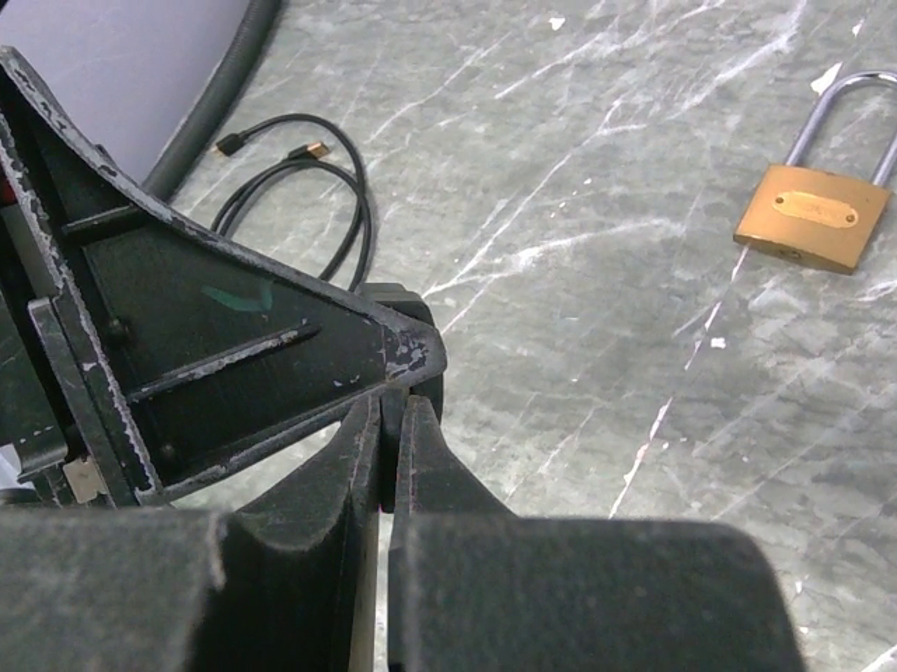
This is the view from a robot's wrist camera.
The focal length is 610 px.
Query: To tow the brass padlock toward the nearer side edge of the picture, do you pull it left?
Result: No.
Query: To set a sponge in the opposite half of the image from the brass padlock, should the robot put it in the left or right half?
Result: Left.
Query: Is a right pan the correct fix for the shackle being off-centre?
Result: Yes.
